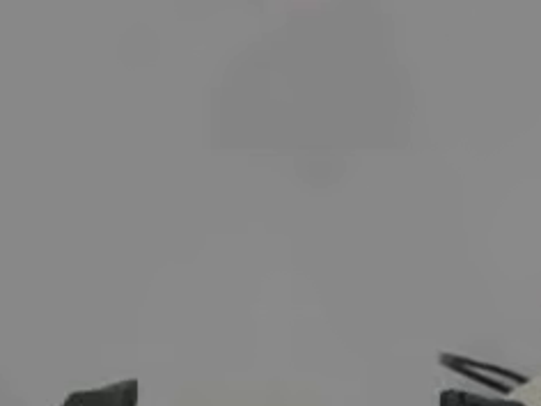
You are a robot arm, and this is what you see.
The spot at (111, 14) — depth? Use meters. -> ~0.671 m
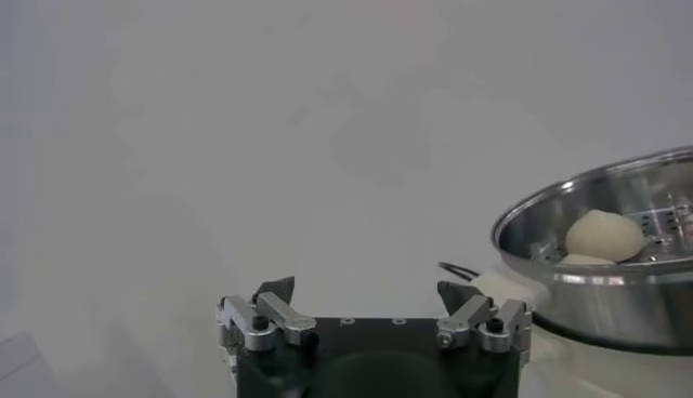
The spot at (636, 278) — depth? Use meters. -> ~0.254 m
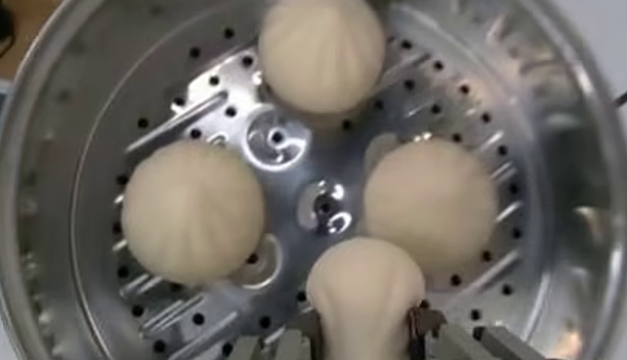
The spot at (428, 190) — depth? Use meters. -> ~0.246 m
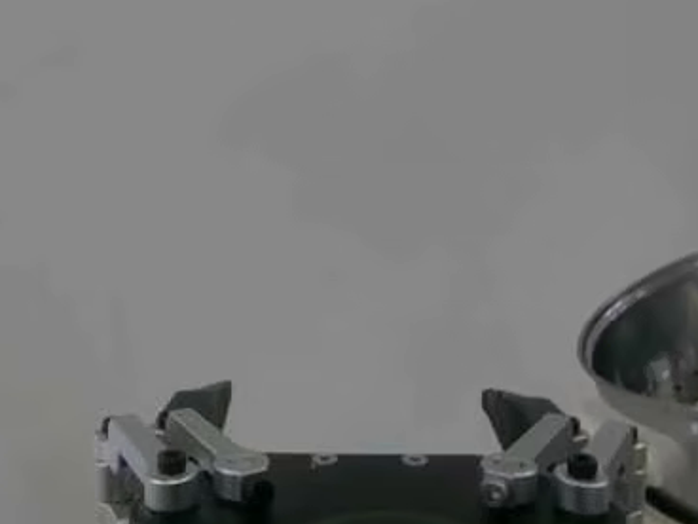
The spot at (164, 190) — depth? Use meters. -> ~0.670 m
